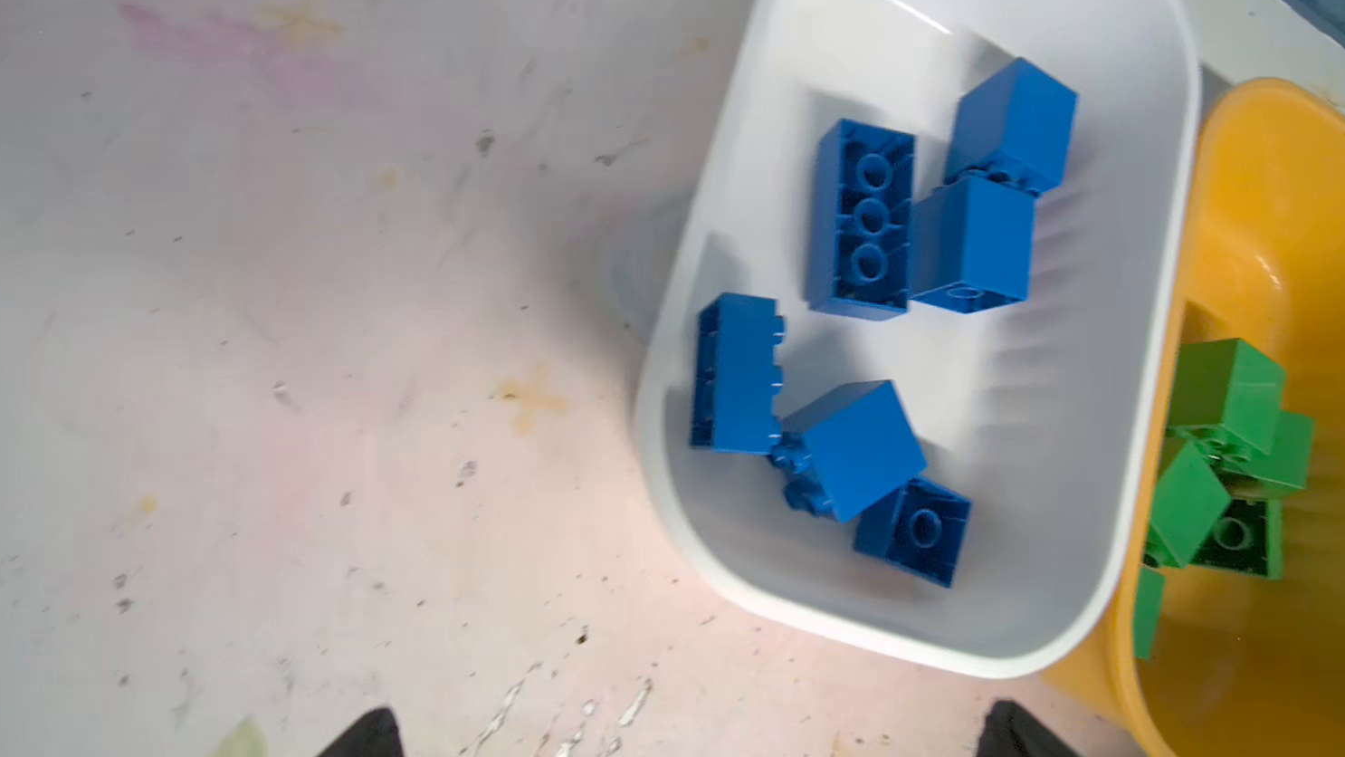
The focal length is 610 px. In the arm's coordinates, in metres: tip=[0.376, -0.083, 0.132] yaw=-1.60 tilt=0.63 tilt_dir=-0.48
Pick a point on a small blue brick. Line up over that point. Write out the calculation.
Small blue brick: pixel (738, 377)
Where the gripper would land: (577, 565)
Gap right in the image ≈ 0.045 m
Gap up in the image ≈ 0.058 m
Image right, in the arm's axes = (cos(yaw), sin(yaw)) = (cos(-1.60), sin(-1.60)) = (-0.029, -1.000)
Image up, in the arm's axes = (-sin(yaw), cos(yaw)) = (1.000, -0.029)
Move = gap right * image right + gap up * image up = 0.045 * (-0.029, -1.000) + 0.058 * (1.000, -0.029) = (0.057, -0.047) m
Goal = tip + move = (0.376, -0.083) + (0.057, -0.047) = (0.433, -0.130) m
Length of the move = sqrt(0.057^2 + (-0.047)^2) = 0.074 m
Lined up already (within 0.02 m)? 0.074 >= 0.02, so no
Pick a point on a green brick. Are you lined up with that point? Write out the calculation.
Green brick: pixel (1226, 399)
Where the gripper would land: (577, 565)
Gap right in the image ≈ 0.260 m
Gap up in the image ≈ 0.055 m
Image right, in the arm's axes = (cos(yaw), sin(yaw)) = (cos(-1.60), sin(-1.60)) = (-0.029, -1.000)
Image up, in the arm's axes = (-sin(yaw), cos(yaw)) = (1.000, -0.029)
Move = gap right * image right + gap up * image up = 0.260 * (-0.029, -1.000) + 0.055 * (1.000, -0.029) = (0.047, -0.262) m
Goal = tip + move = (0.376, -0.083) + (0.047, -0.262) = (0.423, -0.345) m
Length of the move = sqrt(0.047^2 + (-0.262)^2) = 0.266 m
Lined up (within 0.02 m)? 0.266 >= 0.02, so no
